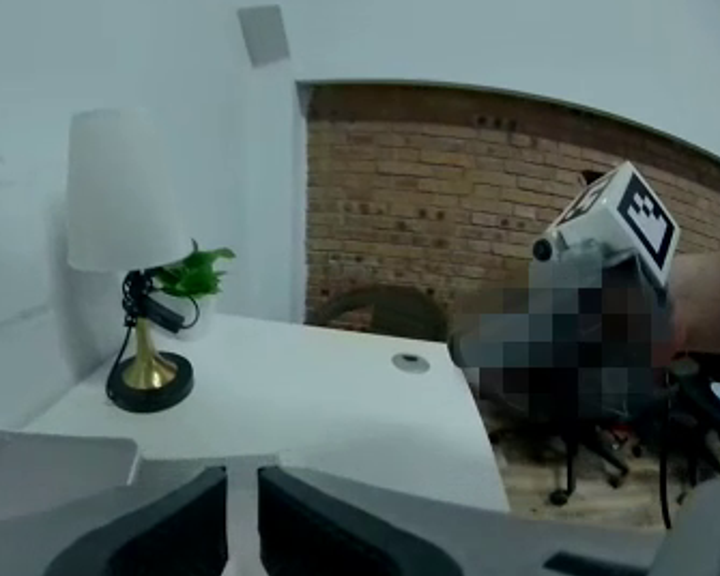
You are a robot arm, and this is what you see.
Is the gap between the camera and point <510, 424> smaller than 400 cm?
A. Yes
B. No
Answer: A
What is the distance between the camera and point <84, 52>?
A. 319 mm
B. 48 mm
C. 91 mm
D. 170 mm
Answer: A
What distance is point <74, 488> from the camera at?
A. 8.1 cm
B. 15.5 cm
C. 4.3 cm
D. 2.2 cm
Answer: B
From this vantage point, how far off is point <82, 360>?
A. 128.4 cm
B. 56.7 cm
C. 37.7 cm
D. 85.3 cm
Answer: C
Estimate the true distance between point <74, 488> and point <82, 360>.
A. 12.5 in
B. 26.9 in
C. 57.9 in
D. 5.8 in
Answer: A
